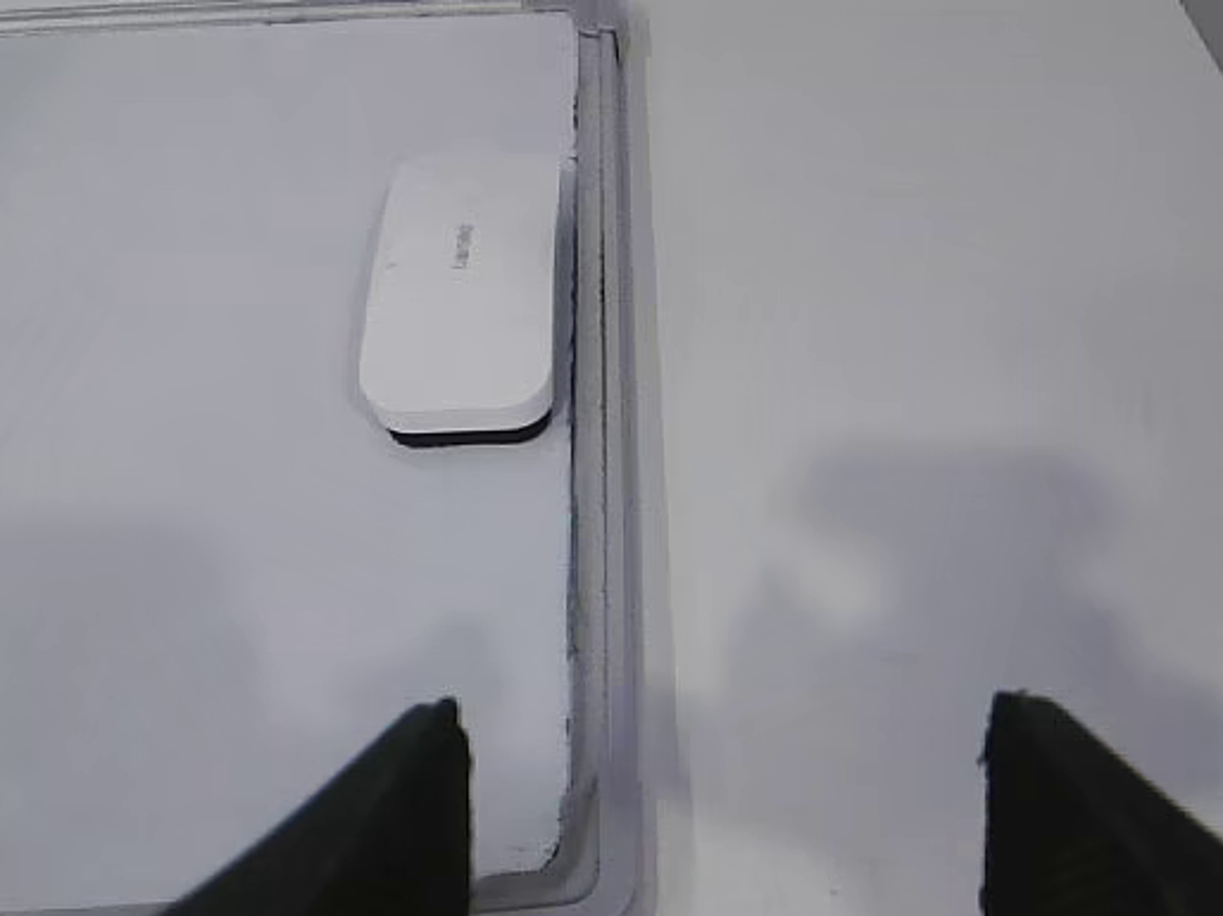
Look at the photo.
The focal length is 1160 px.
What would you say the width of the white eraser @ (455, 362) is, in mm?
60
